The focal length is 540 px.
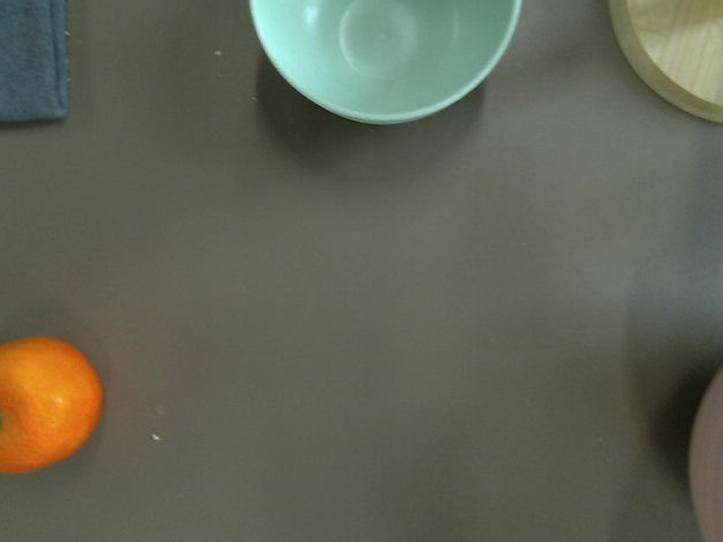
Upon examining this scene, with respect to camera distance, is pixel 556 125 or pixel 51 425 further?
pixel 556 125

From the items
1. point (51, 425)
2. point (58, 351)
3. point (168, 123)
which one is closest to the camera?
point (51, 425)

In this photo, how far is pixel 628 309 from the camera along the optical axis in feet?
1.015

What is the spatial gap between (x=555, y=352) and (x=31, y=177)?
0.336 meters

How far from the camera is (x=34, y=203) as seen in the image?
13.10 inches

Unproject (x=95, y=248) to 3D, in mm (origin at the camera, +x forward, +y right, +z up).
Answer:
(330, -164, 14)

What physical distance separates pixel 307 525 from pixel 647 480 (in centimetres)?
19.8

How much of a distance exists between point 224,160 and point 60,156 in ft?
0.339

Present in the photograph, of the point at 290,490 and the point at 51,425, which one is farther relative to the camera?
the point at 290,490

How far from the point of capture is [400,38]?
0.315 meters

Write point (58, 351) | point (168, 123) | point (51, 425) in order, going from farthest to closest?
point (168, 123) > point (58, 351) > point (51, 425)

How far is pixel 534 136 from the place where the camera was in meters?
0.314

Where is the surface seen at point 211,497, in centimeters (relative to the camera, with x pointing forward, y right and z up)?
(32.3, -9.0, -13.6)

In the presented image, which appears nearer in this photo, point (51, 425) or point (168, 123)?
point (51, 425)

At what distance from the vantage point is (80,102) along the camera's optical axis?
33.2cm

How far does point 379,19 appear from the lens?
0.316 meters

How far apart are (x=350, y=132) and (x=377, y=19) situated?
6.8 cm

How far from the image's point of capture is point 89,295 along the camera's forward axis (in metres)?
0.330

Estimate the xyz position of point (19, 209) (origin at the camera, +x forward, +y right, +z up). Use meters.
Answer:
(0.333, -0.214, 0.039)

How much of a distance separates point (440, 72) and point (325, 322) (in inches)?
6.22

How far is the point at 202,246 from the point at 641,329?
0.864 feet

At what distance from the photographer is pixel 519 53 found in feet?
1.036

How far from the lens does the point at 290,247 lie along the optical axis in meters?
0.322
